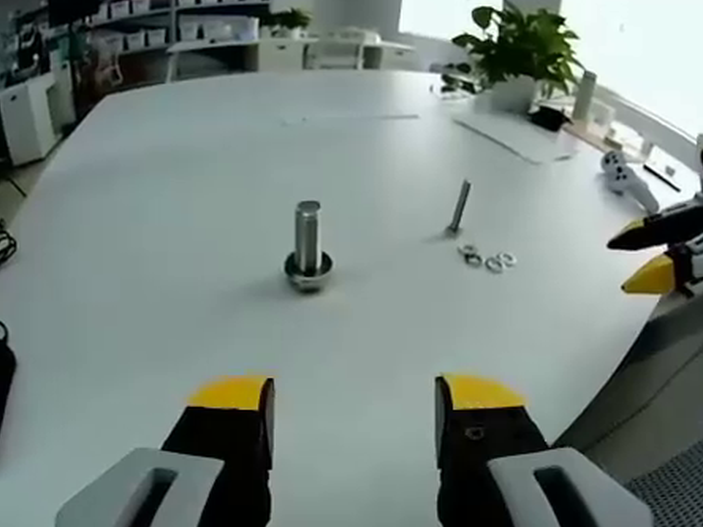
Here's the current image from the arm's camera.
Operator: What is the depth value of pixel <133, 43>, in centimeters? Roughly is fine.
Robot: 340 cm
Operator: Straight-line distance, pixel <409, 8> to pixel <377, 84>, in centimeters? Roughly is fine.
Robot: 368 cm
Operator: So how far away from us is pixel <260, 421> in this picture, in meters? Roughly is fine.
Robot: 0.08 m
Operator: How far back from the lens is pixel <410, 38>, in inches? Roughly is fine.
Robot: 138 in
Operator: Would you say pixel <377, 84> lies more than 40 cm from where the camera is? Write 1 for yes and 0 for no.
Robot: 1
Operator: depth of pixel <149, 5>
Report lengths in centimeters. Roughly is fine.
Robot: 318 cm
